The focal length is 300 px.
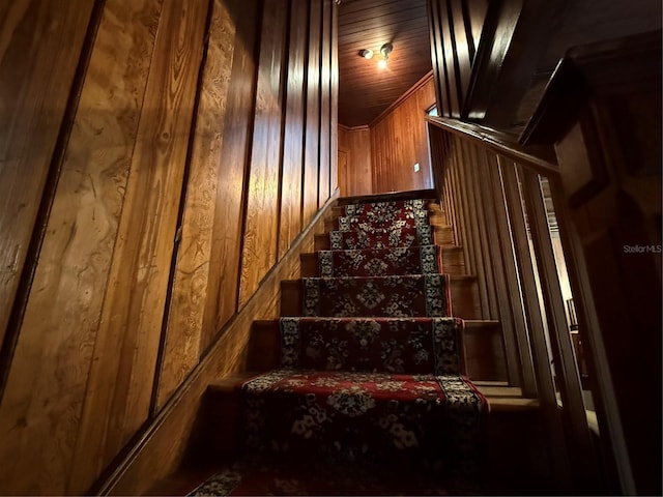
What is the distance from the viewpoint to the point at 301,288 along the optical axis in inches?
64.0

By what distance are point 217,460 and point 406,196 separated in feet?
8.35

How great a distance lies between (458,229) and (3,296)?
195 centimetres

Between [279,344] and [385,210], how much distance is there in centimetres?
166

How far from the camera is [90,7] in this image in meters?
0.78

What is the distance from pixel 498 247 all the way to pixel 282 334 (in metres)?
0.97

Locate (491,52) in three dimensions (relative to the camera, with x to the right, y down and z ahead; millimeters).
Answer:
(622, -762, 1169)

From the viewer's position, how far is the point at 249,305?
4.60 ft

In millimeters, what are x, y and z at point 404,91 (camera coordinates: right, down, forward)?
(1251, -2689, 5156)

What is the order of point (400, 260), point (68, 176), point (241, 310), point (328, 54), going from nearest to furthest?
point (68, 176), point (241, 310), point (400, 260), point (328, 54)

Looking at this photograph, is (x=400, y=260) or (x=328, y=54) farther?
(x=328, y=54)

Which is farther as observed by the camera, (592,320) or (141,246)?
(141,246)

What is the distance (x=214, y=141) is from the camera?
1.25m

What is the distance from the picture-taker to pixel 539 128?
52 cm

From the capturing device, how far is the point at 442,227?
2186mm

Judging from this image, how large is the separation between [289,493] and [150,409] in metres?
0.47

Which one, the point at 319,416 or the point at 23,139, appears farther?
the point at 319,416

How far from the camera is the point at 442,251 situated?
1.83 metres

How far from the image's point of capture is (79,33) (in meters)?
0.75

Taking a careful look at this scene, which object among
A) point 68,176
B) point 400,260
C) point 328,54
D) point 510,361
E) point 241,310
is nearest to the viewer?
point 68,176

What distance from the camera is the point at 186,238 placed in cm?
107

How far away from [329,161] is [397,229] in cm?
119

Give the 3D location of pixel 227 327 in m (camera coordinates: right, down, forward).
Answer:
(-0.44, 0.33, 1.26)
